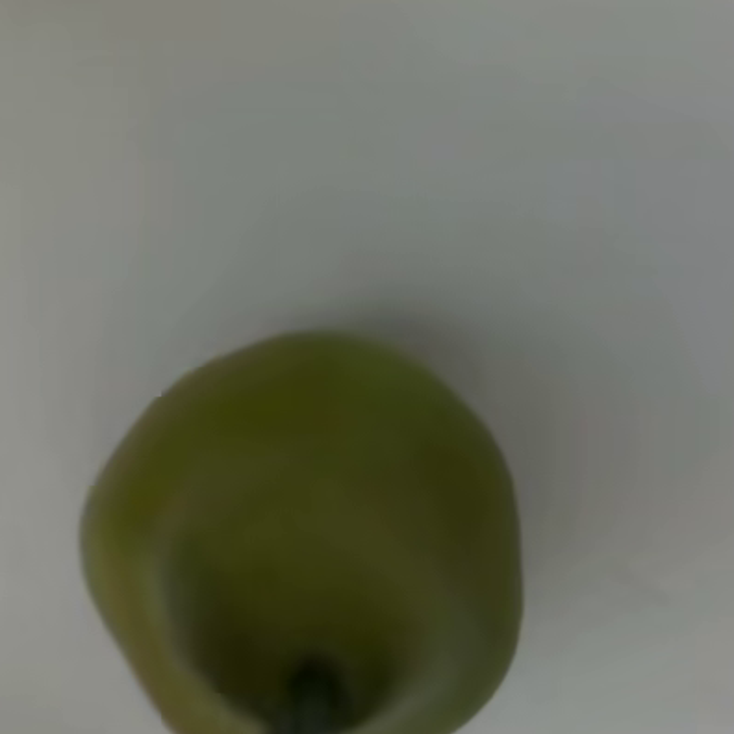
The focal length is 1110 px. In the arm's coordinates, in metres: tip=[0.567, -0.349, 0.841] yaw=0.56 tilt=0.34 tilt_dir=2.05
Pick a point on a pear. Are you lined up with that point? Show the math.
Pear: pixel (304, 560)
Where the gripper would land: (372, 626)
Offset right in the image ≈ -0.007 m
Offset up in the image ≈ 0.007 m
Image right, in the arm's axes = (cos(yaw), sin(yaw)) = (cos(0.56), sin(0.56)) = (0.847, 0.531)
Image up, in the arm's axes = (-sin(yaw), cos(yaw)) = (-0.531, 0.847)
Move = offset right × image right + offset up × image up = -0.007 × (0.847, 0.531) + 0.007 × (-0.531, 0.847) = (-0.010, 0.002) m
Goal = tip + move = (0.567, -0.349) + (-0.010, 0.002) = (0.557, -0.347) m
Length of the move = √((-0.010)² + 0.002²) = 0.010 m
Lined up (within 0.02 m)? 0.010 < 0.02, so yes
